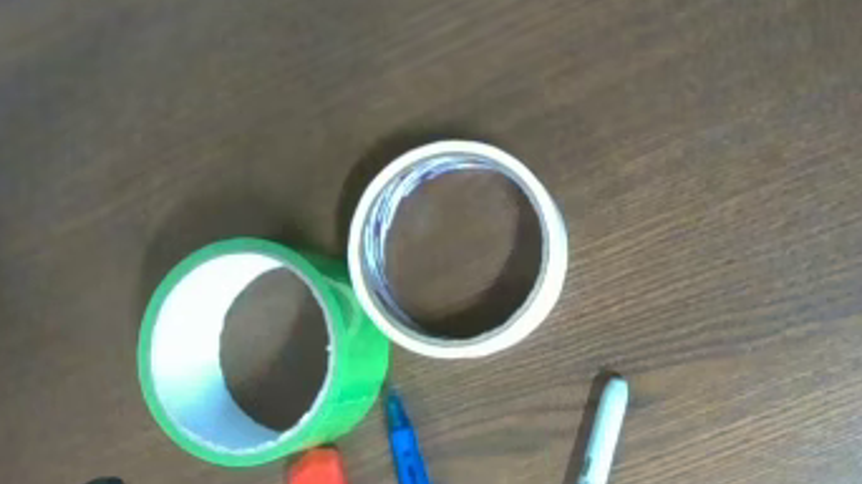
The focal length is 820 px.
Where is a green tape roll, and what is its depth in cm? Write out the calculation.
Location: (205, 422)
Endpoints: (221, 243), (294, 450)
Size in pixels = √((294 − 221)² + (450 − 243)²) = 219 px
Physical size ≈ 8.7 cm
Distance from the camera = focal length × physical size / size in pixels = 820 × 8.7 / 219 = 32.6 cm
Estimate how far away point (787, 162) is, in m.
0.34
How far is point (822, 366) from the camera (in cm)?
33.1
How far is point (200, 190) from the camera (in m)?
0.39
